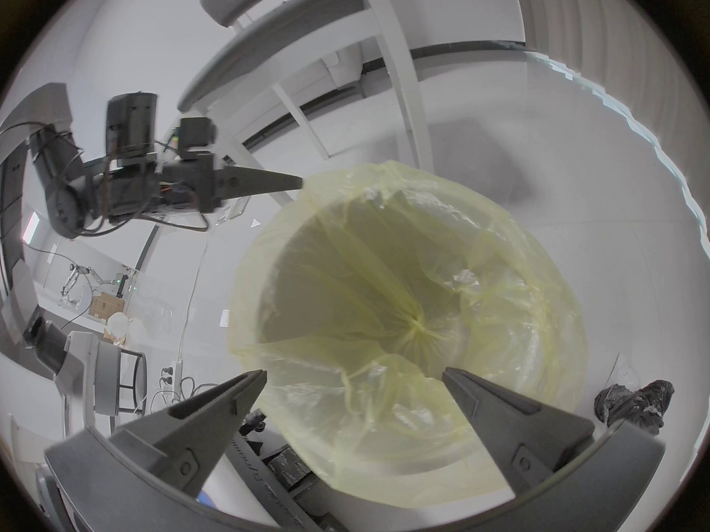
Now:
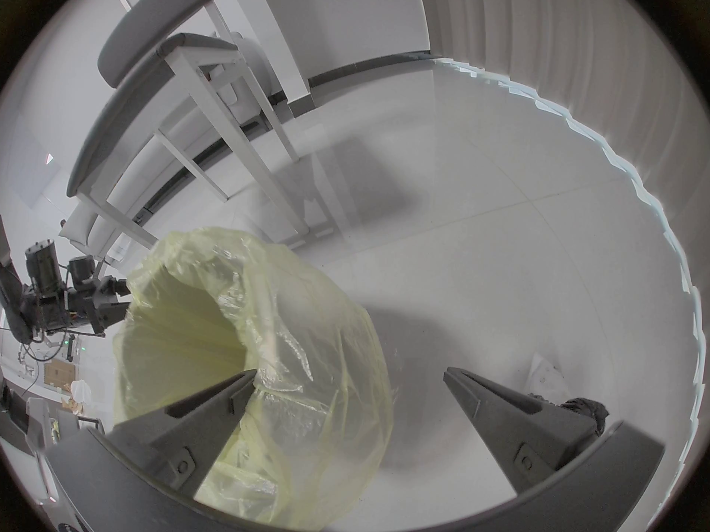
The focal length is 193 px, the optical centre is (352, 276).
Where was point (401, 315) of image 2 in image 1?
hidden
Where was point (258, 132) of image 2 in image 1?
[354, 97]
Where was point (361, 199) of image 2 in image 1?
[488, 180]
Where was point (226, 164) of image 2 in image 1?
[319, 125]
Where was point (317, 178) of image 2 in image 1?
[437, 150]
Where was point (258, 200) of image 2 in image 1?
[369, 162]
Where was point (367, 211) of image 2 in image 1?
[496, 193]
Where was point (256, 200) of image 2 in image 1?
[366, 162]
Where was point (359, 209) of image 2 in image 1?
[487, 190]
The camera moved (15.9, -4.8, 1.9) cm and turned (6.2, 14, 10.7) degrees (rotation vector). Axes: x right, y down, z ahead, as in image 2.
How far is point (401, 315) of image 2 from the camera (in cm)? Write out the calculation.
In image 1: hidden, so can't triangulate
Estimated depth ≈ 30.9 cm
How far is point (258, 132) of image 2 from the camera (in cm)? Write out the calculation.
In image 1: (354, 97)
Lens distortion: too large to triangulate
Estimated depth ≈ 96.5 cm
